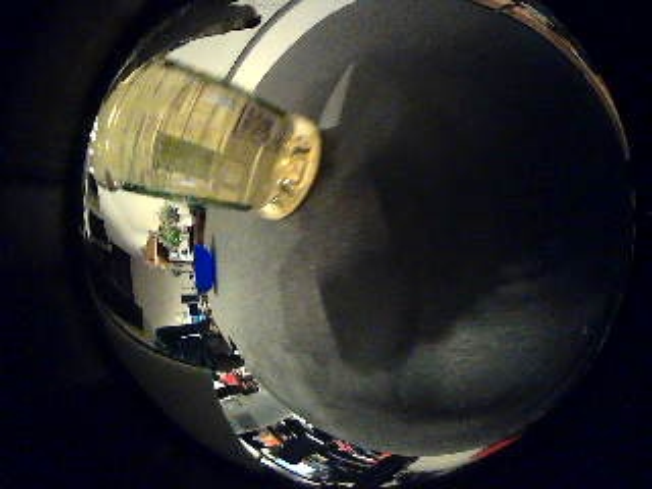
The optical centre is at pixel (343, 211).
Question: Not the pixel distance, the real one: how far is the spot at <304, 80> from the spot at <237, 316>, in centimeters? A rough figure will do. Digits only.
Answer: 31

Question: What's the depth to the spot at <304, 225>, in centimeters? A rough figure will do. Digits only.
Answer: 9

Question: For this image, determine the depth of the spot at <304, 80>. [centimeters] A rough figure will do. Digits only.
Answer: 14

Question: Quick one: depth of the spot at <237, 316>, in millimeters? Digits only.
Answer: 140

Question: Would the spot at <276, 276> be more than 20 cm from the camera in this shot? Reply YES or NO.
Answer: NO

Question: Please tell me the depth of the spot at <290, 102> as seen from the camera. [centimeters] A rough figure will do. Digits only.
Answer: 14

